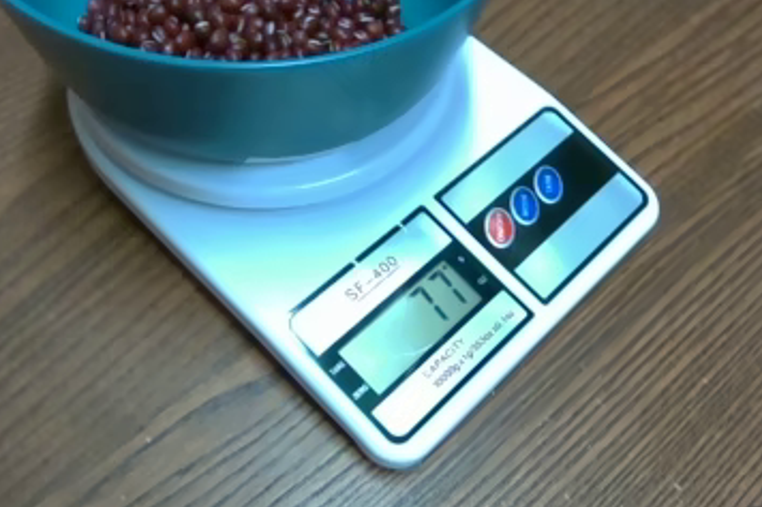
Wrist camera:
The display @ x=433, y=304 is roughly 2.0 cm across.
